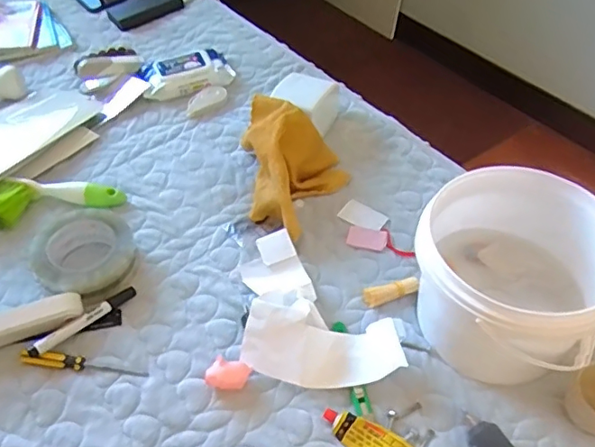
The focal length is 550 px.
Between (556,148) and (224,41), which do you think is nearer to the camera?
(224,41)

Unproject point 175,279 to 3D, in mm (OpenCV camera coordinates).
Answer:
(-155, 71, 701)

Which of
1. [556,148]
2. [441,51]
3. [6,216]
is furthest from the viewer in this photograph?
[441,51]

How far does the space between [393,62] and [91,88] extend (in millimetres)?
1316

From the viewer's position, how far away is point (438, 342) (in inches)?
24.59

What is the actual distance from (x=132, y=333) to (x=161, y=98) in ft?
1.447

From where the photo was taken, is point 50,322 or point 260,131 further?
point 260,131

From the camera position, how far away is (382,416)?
0.578m

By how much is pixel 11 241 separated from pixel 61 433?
275mm

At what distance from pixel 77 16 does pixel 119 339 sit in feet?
2.473

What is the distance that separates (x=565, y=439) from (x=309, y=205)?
41.6cm

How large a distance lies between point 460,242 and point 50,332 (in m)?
0.486

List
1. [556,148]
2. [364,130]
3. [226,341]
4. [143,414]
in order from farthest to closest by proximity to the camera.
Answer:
[556,148] > [364,130] > [226,341] > [143,414]

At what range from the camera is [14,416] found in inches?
22.76

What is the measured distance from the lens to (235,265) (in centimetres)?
71.5

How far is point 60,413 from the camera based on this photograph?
1.910ft

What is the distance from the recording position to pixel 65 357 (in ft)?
2.009

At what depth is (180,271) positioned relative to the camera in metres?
0.710

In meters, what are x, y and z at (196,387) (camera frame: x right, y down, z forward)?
(-0.111, 0.179, 0.605)

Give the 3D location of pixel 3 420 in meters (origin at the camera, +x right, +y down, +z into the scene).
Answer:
(-0.305, 0.204, 0.574)

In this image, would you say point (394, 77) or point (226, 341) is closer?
point (226, 341)

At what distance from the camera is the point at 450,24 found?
1952mm

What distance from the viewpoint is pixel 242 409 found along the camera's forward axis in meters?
0.589
